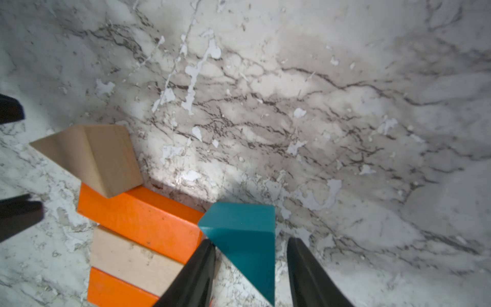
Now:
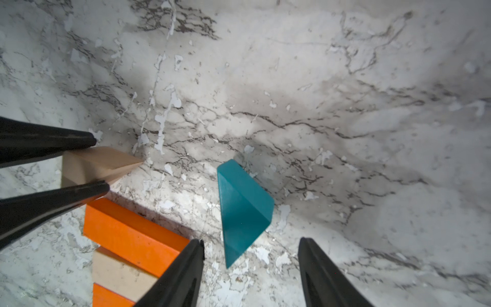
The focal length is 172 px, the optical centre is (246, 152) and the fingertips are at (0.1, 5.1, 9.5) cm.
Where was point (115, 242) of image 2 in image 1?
[118, 219]
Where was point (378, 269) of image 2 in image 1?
[434, 254]
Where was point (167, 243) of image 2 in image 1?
[187, 218]
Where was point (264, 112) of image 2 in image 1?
[322, 70]
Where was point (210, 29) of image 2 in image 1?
out of view
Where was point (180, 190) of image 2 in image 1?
[209, 159]
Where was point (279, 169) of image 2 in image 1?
[333, 137]
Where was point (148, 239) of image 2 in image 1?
[162, 214]
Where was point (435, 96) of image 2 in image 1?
out of view
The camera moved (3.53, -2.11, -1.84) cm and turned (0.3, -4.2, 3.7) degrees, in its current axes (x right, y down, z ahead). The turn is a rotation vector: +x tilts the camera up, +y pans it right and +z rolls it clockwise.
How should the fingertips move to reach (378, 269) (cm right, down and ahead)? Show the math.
Same point in image 1: (434, 254)
Lens distortion: small
Corrected for the turn = (434, 254) rotated by (-0.3, 4.2, -3.7) degrees = (472, 251)
Parallax in x = 472 − 378 = 94 px
Pixels from centre = 472 − 246 = 226 px
Depth = (focal length × move right − pixels from centre × move ahead) ÷ parallax = (172 × 3.53 − 226 × (-1.84)) ÷ 94 = (607.16 − (-415.84)) ÷ 94 = 1023 ÷ 94 = 10.9 cm
Right of the camera ≈ 8.4 cm
Down from the camera ≈ 6.9 cm
Offset = (right, down, depth) − fingertips = (8.4, 6.9, 10.9) − (0.1, 5.1, 9.5) = (8.3, 1.8, 1.4) cm
If I closed now, would that point be between the fingertips? no
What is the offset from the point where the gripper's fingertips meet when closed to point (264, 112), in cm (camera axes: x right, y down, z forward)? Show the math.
Same point in image 1: (322, 70)
Lens distortion: small
Corrected for the turn = (322, 70) rotated by (-0.3, 4.2, -3.7) degrees = (332, 63)
Parallax in x = 332 − 264 = 68 px
Pixels from centre = 332 − 246 = 86 px
Depth = (focal length × move right − pixels from centre × move ahead) ÷ parallax = (172 × 3.53 − 86 × (-1.84)) ÷ 68 = (607.16 − (-158.24)) ÷ 68 = 765.4 ÷ 68 = 11.3 cm
Right of the camera ≈ 1.1 cm
Down from the camera ≈ -2.4 cm
Offset = (right, down, depth) − fingertips = (1.1, -2.4, 11.3) − (0.1, 5.1, 9.5) = (1.0, -7.5, 1.8) cm
If I closed now, would that point be between the fingertips? no
